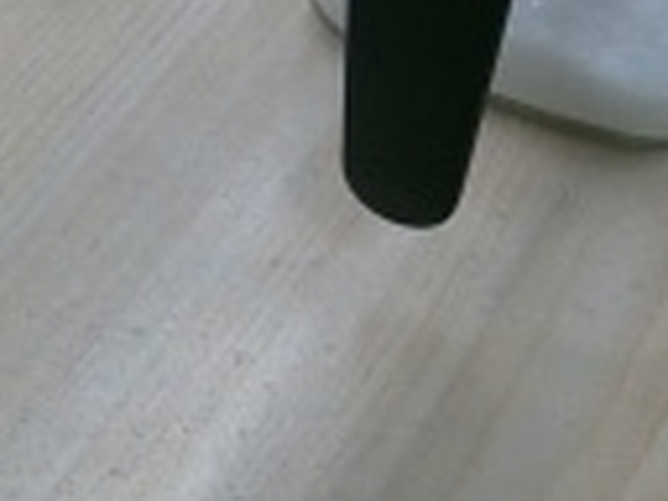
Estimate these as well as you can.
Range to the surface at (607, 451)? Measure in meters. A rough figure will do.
Roughly 0.15 meters from the viewpoint.

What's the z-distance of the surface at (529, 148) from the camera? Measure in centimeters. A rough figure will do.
Its depth is about 18 centimeters.

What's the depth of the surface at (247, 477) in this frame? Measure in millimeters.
The camera is 148 millimeters from the surface at (247, 477).

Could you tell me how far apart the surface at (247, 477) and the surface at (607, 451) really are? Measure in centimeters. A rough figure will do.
~5 centimeters

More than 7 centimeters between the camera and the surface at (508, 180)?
Yes

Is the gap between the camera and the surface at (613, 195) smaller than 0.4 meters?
Yes

